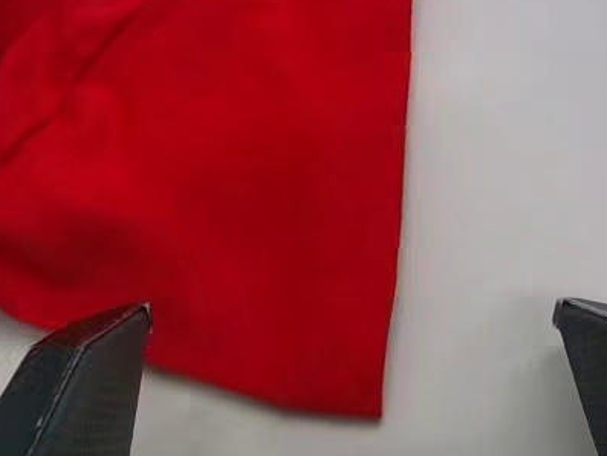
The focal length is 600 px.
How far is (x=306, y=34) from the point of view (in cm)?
14.7

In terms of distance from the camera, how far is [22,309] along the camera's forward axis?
116mm

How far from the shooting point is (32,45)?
0.150 metres

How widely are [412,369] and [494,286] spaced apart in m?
0.022

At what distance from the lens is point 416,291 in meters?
0.114

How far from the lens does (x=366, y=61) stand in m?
0.140

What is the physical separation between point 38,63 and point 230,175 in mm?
58

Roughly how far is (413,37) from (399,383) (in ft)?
0.276

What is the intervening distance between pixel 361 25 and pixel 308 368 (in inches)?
3.26

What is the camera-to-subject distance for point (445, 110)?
5.26 inches

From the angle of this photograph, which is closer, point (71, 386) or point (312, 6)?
point (71, 386)

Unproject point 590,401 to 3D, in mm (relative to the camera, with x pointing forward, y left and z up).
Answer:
(87, -42, -26)

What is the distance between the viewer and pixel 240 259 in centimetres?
12.3

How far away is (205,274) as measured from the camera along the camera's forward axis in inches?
4.82

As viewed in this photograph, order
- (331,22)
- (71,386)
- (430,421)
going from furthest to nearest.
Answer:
(331,22) > (430,421) > (71,386)

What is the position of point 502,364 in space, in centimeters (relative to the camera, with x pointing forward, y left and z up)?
(10.5, -3.5, -2.4)

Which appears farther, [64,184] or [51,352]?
[64,184]

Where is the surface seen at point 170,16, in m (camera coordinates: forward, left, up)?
(0.149, 0.032, 0.051)

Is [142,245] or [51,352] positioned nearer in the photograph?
[51,352]

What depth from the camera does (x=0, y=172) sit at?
0.419 ft

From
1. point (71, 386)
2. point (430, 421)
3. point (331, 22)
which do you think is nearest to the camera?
point (71, 386)

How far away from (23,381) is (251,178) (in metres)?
0.073
